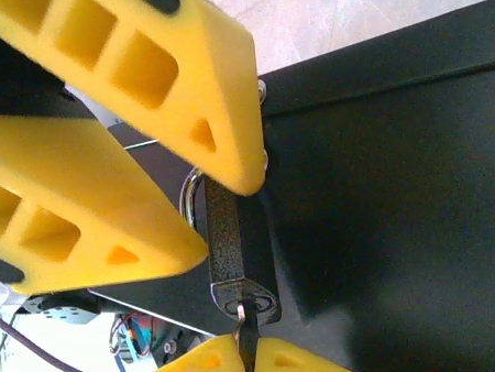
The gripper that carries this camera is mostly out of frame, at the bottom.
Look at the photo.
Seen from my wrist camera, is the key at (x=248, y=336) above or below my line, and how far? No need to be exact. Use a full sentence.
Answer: In the gripper frame, the vertical correction needed to align with the key at (x=248, y=336) is 1 cm up.
